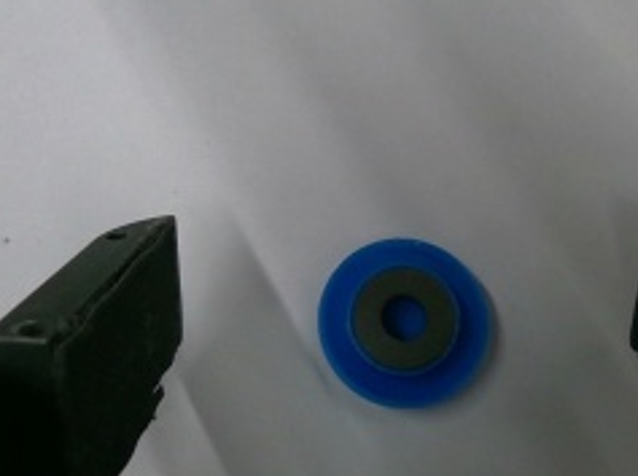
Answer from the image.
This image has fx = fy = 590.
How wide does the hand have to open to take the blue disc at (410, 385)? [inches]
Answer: Roughly 1.2 inches.
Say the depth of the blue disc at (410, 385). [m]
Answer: It's 0.098 metres away.
